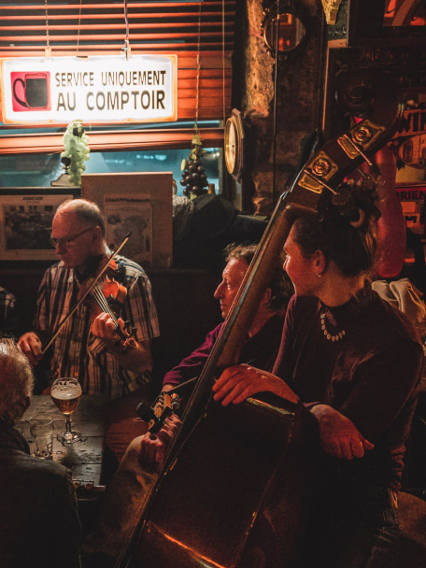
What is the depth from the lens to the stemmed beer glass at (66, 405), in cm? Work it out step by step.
Edge pixels: (63, 377), (76, 442)
Physical span parallel to the image plane: about 28.4 cm
Span in the image = sqrt((76 - 63)^2 + (442 - 377)^2) = 66 px
Focal length: about 630 px
Distance from the camera = focal length * physical span / span in the image = 630 * 28.4 / 66 = 271.1 cm
